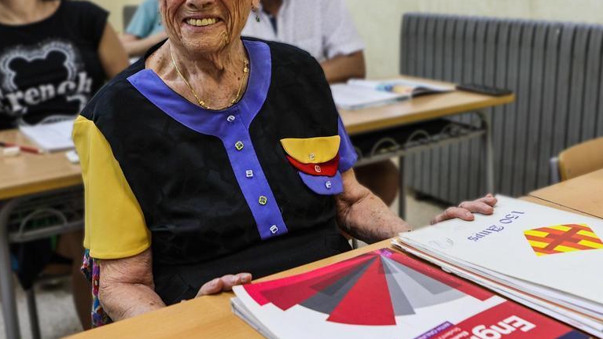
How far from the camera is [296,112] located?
130cm

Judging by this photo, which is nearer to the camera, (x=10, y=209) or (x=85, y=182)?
(x=85, y=182)

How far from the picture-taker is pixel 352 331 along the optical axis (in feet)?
2.57

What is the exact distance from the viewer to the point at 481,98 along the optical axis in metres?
2.36

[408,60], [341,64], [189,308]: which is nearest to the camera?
[189,308]

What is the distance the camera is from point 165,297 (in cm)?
118

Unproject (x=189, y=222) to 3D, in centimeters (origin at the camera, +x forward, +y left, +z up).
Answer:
(116, 19, -9)

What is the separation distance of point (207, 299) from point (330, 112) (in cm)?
55

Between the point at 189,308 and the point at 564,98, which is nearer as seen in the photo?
the point at 189,308

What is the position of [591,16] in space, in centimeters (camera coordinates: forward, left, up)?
(268, -118, 62)

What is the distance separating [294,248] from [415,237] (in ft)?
0.89

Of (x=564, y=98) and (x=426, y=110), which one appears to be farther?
(x=564, y=98)

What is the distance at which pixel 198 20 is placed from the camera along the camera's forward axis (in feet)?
3.90

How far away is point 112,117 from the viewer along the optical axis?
1141 millimetres

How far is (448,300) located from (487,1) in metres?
2.49

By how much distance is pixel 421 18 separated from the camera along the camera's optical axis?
3315 mm

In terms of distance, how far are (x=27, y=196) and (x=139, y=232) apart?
607 millimetres

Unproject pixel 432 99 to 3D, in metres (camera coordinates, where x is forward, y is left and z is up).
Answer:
(2.36, -0.47, 0.25)

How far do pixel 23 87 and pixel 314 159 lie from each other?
1352 millimetres

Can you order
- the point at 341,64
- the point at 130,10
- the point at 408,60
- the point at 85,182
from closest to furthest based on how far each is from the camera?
the point at 85,182, the point at 341,64, the point at 408,60, the point at 130,10

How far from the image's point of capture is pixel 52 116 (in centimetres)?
228

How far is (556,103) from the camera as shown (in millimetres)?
2829

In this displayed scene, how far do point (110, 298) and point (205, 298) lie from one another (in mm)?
260
